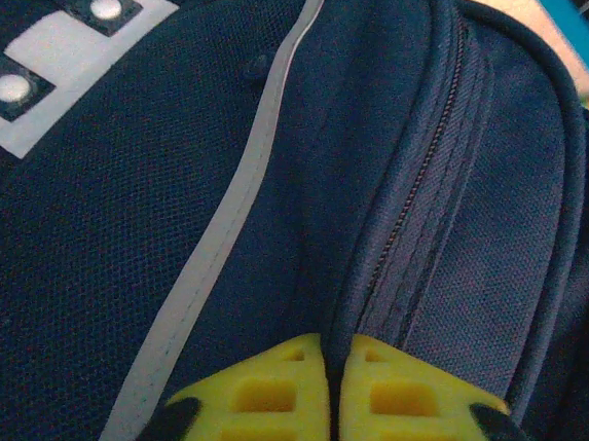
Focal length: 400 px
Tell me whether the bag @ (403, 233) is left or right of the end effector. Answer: right
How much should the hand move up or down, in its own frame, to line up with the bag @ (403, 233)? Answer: Up by 26 mm.
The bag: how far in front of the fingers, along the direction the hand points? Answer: Approx. 13 mm.
